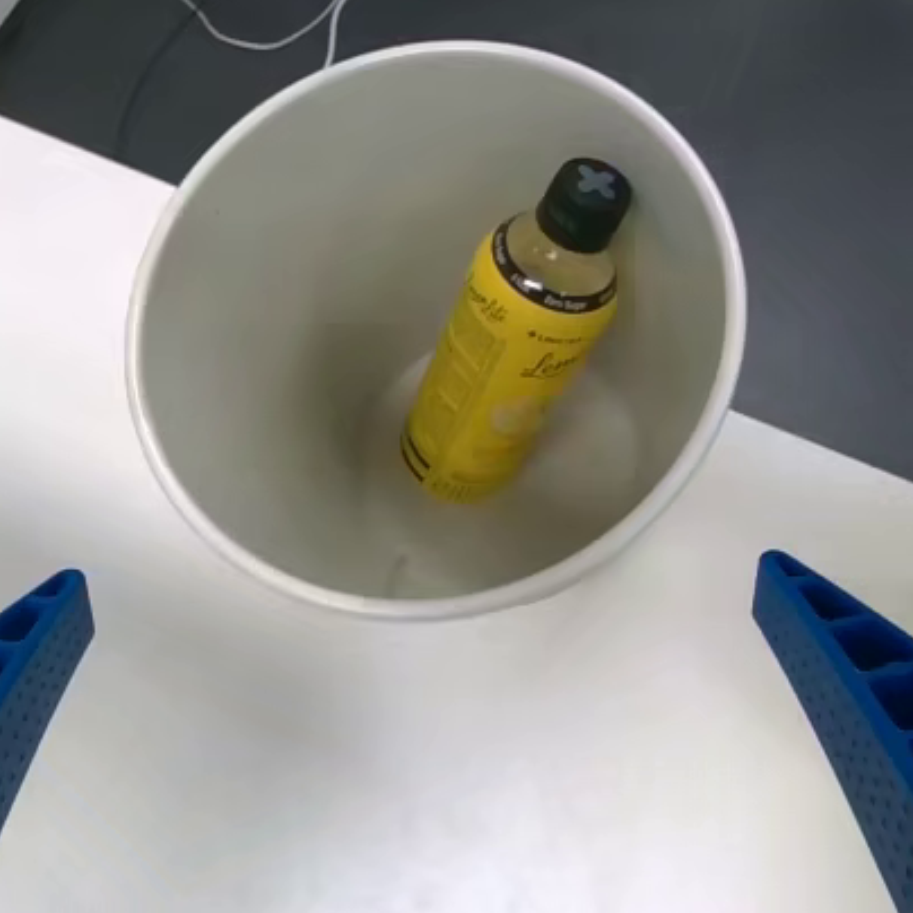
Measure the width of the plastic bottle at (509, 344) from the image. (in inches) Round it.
Roughly 2 inches.

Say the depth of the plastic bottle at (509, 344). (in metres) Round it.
Roughly 0.36 metres.

